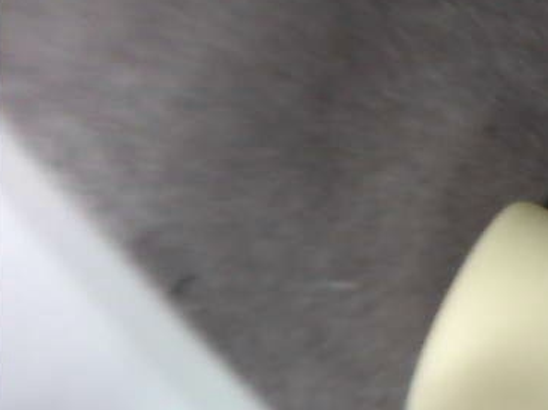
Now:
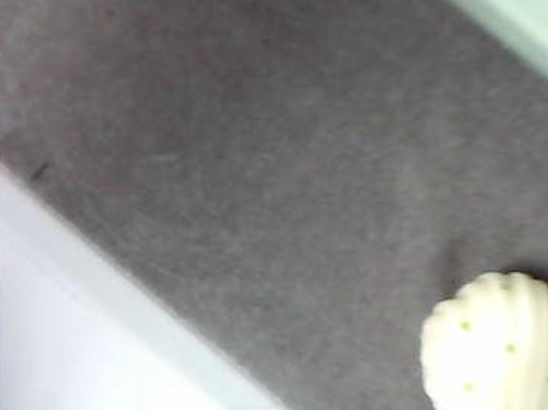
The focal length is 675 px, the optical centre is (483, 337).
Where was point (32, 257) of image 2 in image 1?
[169, 395]
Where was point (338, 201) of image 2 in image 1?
out of view
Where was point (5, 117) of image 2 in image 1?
[138, 210]
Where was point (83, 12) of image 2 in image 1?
[241, 71]
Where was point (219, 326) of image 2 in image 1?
out of view
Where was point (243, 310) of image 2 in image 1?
out of view
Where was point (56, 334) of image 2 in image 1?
out of view
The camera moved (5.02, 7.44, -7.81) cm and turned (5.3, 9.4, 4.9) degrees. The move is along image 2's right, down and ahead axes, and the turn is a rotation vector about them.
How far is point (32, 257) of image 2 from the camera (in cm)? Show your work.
Match in image 1: (169, 395)
Lens distortion: small
Corrected for the turn = (169, 395) rotated by (-5.3, -9.4, -4.9) degrees = (25, 503)
Shift in y = 503 − 257 = 246 px
Pixels from centre = 503 − 337 = 166 px
Depth = (focal length × move down − pixels from centre × move ahead) ÷ shift = (675 × 7.44 − 166 × (-7.81)) ÷ 246 = (5022 − (-1296.46)) ÷ 246 = 6318.46 ÷ 246 = 25.7 cm
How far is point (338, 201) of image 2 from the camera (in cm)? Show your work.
Match in image 1: out of view, so can't triangulate
Depth by eye ≈ 24.9 cm
